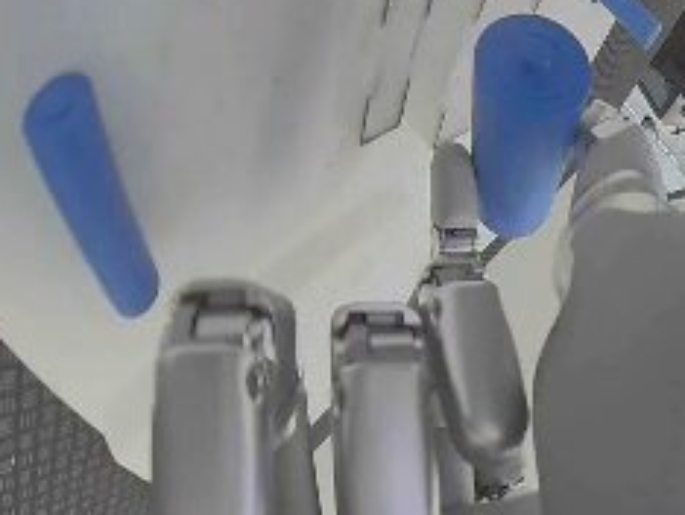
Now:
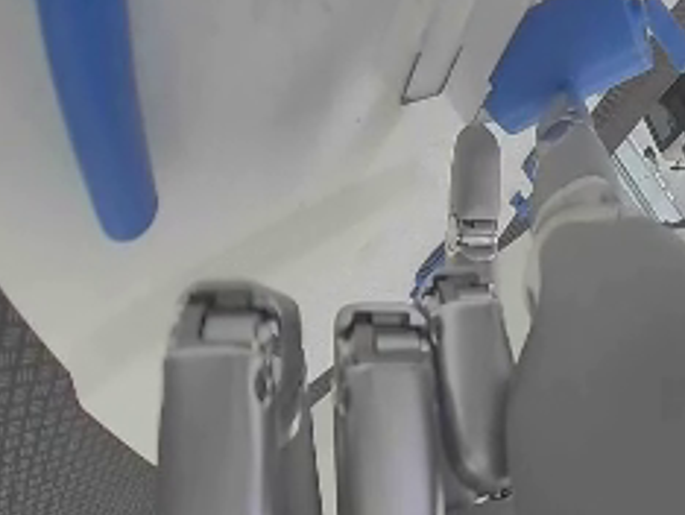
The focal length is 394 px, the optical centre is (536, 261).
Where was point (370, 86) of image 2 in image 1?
[331, 134]
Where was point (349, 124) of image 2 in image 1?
[320, 169]
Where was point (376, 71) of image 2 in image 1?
[335, 119]
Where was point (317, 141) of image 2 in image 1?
[293, 191]
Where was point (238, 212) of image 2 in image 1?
[232, 266]
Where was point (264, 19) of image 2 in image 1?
[223, 107]
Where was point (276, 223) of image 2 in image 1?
[269, 268]
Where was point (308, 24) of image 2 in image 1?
[263, 100]
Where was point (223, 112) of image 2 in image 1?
[203, 190]
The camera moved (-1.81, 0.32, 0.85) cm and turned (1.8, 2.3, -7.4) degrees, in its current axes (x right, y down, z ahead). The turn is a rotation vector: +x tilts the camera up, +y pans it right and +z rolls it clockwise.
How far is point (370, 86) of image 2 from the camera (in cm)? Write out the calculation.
Same point in image 1: (331, 134)
Lens distortion: too large to triangulate
Depth by eye ~ 11.2 cm
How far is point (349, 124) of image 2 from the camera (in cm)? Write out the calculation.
Same point in image 1: (320, 169)
Lens distortion: too large to triangulate
Depth by eye ~ 11.8 cm
